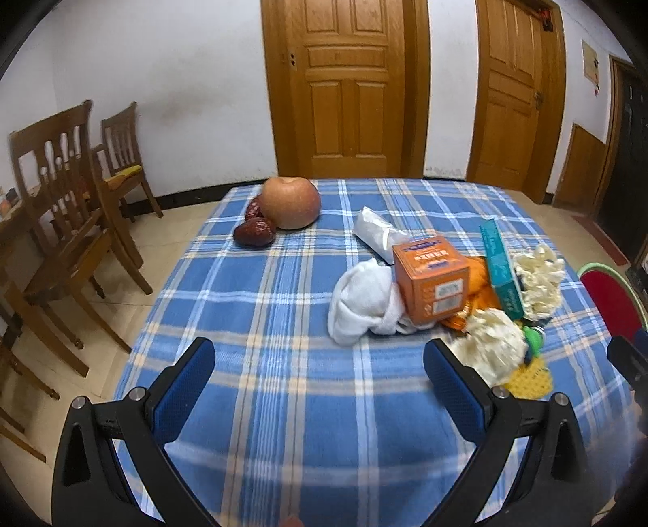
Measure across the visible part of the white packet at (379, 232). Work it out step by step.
True span ≈ 3.4 cm
Edges: (369, 247), (388, 221)
Apparent span = sqrt((388 - 369)^2 + (247 - 221)^2) = 32 px
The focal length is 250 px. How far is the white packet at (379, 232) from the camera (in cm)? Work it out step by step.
Distance = focal length * true span / apparent span = 250 * 3.4 / 32 = 26.6 cm
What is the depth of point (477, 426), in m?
0.055
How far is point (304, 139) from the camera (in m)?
1.580
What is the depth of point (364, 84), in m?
1.296
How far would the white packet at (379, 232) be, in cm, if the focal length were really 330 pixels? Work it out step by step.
Distance = focal length * true span / apparent span = 330 * 3.4 / 32 = 35.1 cm
